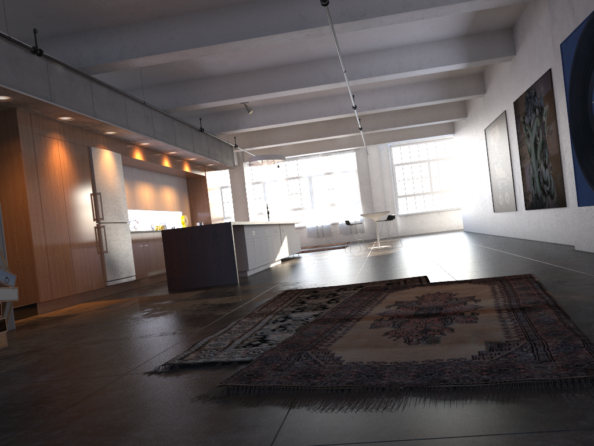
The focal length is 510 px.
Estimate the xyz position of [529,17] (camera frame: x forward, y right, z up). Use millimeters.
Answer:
(8522, 3488, 3588)

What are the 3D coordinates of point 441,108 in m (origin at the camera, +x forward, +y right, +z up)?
(15.37, 3.67, 3.77)

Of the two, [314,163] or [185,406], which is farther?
[314,163]

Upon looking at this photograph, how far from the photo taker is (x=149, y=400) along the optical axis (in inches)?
93.0

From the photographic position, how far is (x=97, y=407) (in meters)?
2.34

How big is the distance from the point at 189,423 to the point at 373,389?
29.5 inches

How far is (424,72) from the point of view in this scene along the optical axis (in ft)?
32.8

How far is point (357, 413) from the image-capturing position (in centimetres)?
190

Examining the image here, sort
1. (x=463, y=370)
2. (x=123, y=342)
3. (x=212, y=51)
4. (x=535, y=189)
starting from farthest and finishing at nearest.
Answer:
(x=535, y=189)
(x=212, y=51)
(x=123, y=342)
(x=463, y=370)

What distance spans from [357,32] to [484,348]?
754cm

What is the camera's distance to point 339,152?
21433 millimetres

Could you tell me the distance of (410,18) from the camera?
7.21m

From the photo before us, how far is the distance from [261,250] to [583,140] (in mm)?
5985

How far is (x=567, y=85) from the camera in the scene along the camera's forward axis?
658 centimetres

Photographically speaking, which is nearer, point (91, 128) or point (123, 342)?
point (123, 342)

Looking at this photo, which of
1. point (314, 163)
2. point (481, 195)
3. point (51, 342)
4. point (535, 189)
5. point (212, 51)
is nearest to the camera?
point (51, 342)

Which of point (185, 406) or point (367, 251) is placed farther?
point (367, 251)

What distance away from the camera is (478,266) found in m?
6.38

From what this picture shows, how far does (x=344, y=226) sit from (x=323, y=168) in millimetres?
2613

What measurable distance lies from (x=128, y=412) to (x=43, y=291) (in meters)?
5.40

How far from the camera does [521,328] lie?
9.19ft

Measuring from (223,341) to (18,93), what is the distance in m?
4.71

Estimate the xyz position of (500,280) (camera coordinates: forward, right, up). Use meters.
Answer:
(4.77, 1.69, -0.43)
